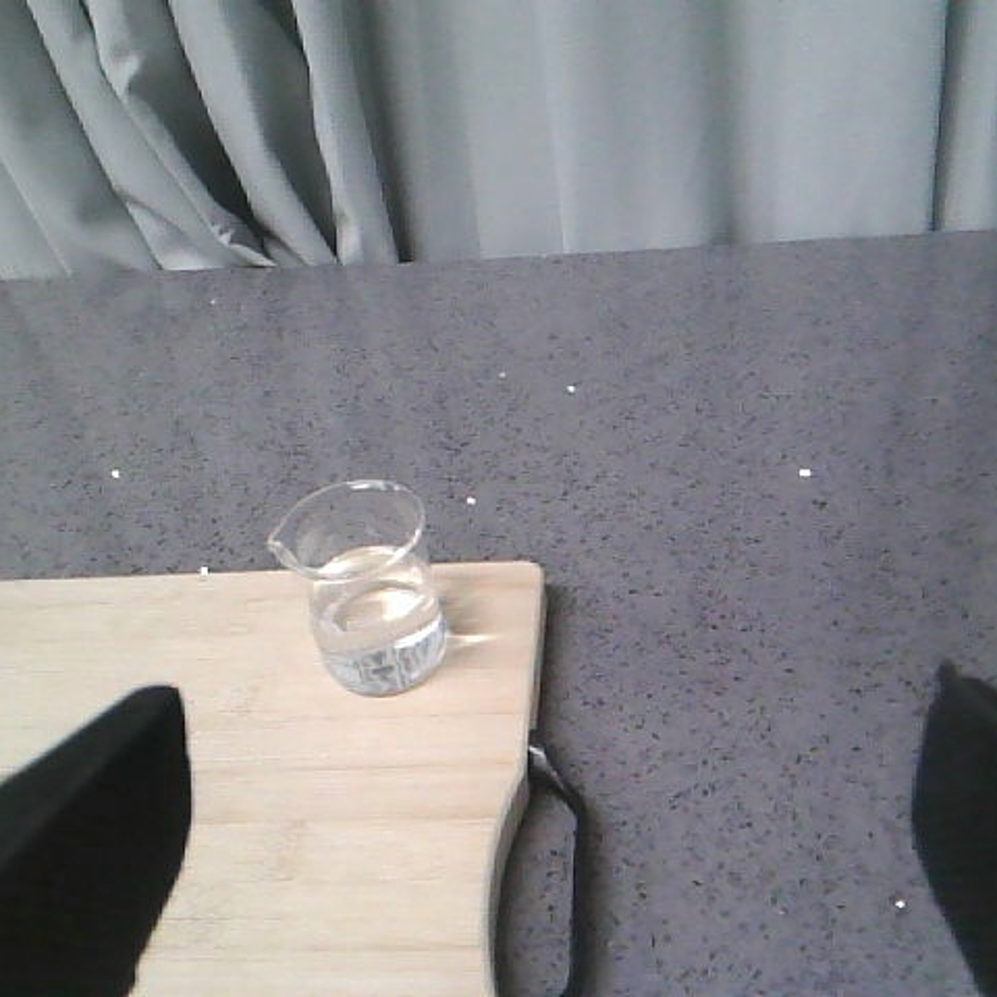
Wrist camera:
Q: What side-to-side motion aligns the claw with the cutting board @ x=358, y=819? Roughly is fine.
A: 6 cm left, more or less.
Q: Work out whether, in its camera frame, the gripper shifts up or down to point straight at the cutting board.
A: Shift down, then it points at the cutting board.
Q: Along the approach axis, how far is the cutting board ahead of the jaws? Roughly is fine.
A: That'd be 16 cm.
